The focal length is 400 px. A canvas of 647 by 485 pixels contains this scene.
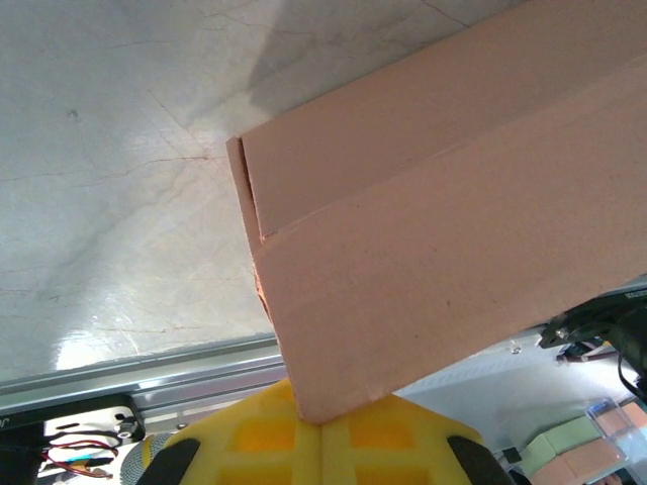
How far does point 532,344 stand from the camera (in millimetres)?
446

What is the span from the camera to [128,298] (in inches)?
9.09

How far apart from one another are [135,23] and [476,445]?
0.16 meters

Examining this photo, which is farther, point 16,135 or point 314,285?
point 16,135

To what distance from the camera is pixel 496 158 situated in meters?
0.10

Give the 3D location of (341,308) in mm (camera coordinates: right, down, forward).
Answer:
(5, 14, 86)

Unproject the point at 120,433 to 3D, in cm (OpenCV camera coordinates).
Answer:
(-16.4, 15.9, 32.8)

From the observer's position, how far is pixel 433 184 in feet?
0.33

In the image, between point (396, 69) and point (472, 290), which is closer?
point (472, 290)

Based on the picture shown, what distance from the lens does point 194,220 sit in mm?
206

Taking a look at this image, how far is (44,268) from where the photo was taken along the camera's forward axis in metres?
0.20

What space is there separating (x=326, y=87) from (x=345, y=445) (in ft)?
0.50

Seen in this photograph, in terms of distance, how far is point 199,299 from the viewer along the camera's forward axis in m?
0.25

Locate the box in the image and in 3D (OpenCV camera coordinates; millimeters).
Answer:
(435, 232), at (28, -3, 95)

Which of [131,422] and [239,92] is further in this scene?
[131,422]

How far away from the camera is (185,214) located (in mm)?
201

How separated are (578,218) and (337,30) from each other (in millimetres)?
119

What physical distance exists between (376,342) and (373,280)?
0.01 meters
